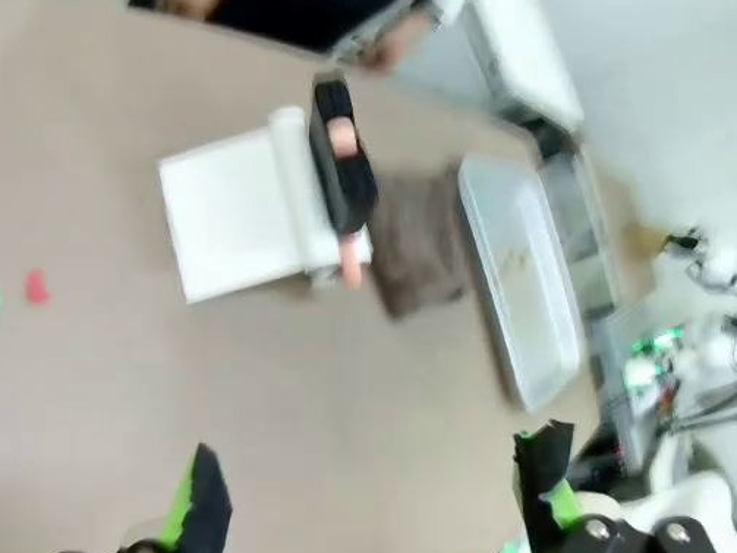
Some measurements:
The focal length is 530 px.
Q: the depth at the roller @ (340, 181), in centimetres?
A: Roughly 29.9 cm
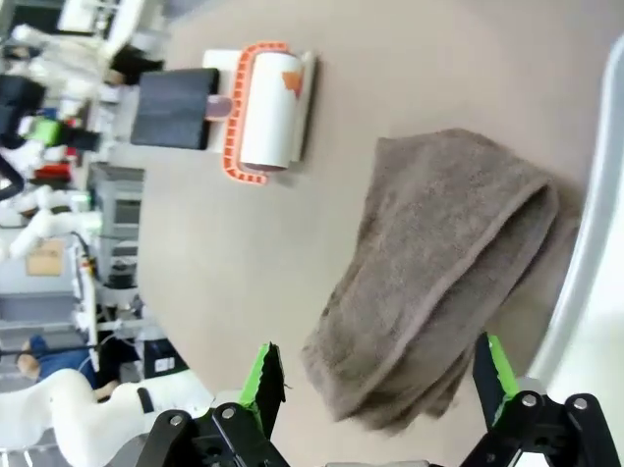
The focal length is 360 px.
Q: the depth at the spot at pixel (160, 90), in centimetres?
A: Roughly 30.5 cm
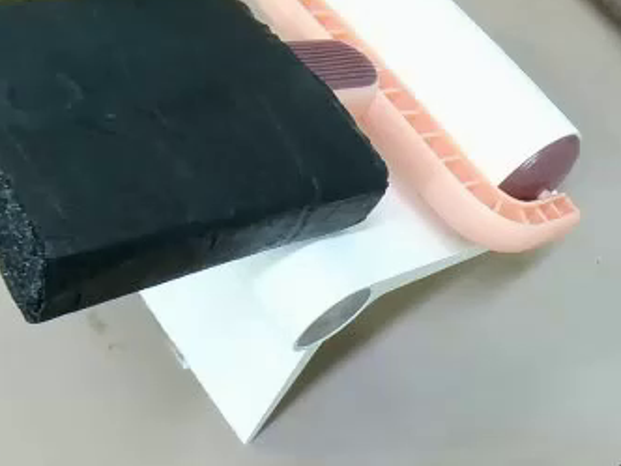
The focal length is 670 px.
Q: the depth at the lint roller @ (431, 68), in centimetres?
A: Roughly 20.0 cm
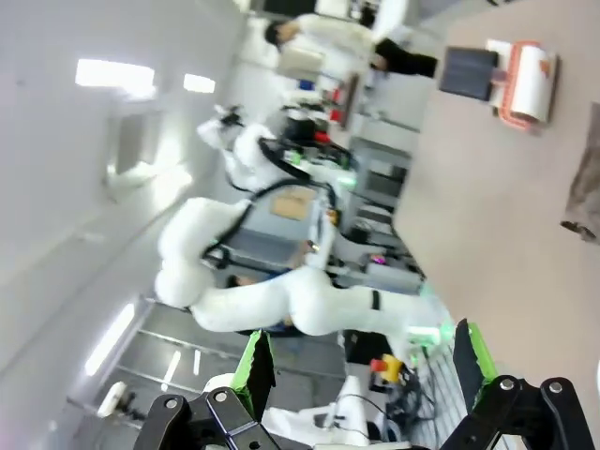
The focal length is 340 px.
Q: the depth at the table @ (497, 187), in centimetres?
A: Roughly 47.5 cm
